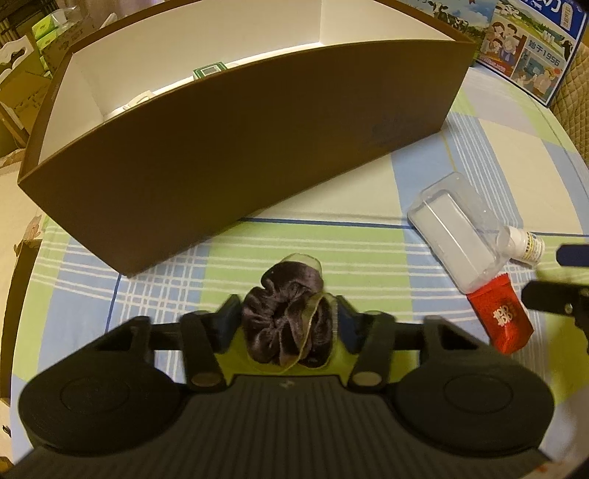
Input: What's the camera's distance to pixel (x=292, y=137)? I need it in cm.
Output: In this image, the depth of pixel (x=292, y=137) is roughly 16.1 centimeters.
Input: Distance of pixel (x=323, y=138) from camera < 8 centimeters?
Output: No.
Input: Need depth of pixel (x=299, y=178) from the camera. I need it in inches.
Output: From where the picture was taken, pixel (x=299, y=178) is about 8.0 inches away.
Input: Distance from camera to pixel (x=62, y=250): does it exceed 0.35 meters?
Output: No.
